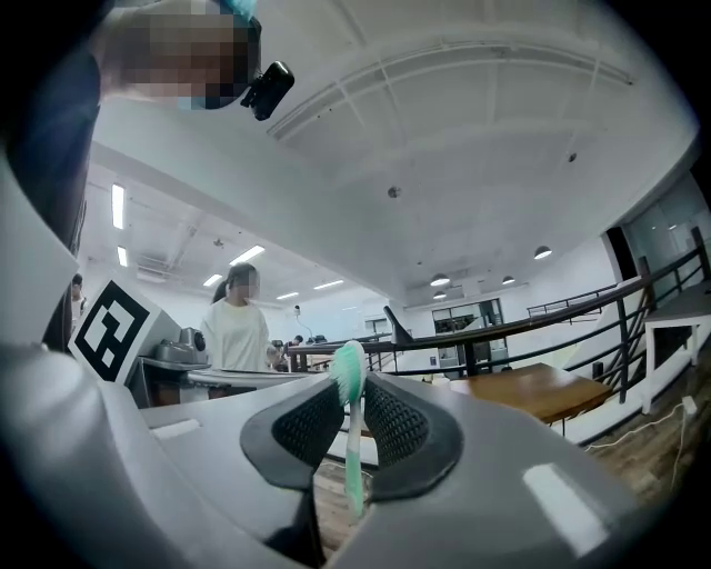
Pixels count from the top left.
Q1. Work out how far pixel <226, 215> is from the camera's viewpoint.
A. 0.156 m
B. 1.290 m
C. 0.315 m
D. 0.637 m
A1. B. 1.290 m

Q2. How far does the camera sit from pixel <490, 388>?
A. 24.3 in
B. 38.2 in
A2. A. 24.3 in

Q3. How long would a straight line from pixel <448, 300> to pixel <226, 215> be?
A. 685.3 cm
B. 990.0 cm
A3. A. 685.3 cm

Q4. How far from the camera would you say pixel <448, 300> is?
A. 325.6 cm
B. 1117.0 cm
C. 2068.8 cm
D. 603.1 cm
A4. D. 603.1 cm

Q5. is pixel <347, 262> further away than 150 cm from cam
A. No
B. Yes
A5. B. Yes

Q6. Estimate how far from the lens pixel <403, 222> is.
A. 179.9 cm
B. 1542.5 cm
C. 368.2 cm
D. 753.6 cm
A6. C. 368.2 cm

